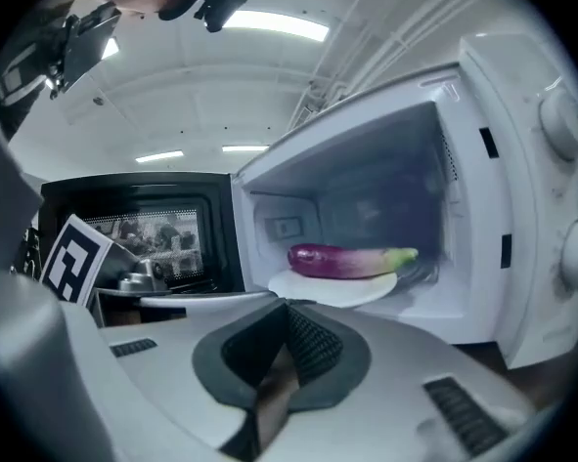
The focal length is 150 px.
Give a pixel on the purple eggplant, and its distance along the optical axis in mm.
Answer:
[349, 260], 154 mm

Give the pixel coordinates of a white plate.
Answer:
(333, 288)

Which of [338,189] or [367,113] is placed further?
[338,189]

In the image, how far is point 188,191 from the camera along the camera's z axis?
19.9 cm

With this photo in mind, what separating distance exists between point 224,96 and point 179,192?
3.18m

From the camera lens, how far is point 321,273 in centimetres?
16.9

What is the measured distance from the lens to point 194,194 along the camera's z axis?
8.16 inches

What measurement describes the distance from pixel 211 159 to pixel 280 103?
8.765 feet

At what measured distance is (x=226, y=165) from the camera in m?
4.39

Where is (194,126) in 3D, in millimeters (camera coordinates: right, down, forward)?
(-2129, -2340, 2528)

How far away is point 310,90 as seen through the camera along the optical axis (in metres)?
1.96

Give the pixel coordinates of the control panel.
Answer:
[567, 173]

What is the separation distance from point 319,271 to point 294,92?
127.81 inches

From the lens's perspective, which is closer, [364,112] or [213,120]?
[364,112]

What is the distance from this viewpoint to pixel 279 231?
0.34 m

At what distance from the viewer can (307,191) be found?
0.35m

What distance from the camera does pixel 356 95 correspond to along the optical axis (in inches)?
3.92

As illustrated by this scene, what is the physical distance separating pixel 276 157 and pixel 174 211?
174 millimetres

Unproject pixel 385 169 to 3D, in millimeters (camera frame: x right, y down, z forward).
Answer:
(203, -127, 264)

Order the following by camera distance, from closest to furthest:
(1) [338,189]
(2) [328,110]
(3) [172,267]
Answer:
(2) [328,110] → (3) [172,267] → (1) [338,189]
